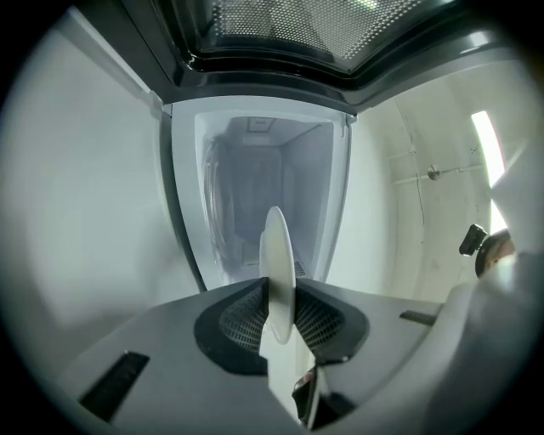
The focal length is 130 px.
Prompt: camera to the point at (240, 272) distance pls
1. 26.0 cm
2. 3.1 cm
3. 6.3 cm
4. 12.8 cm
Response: 1

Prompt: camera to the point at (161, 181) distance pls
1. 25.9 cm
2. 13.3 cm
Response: 2

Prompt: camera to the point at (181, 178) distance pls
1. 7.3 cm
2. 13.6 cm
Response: 2

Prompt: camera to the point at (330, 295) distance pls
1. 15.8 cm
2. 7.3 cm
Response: 2

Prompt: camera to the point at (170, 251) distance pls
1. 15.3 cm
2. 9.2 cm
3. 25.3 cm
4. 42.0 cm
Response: 1

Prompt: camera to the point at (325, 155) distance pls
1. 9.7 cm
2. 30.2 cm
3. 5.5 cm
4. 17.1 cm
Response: 4

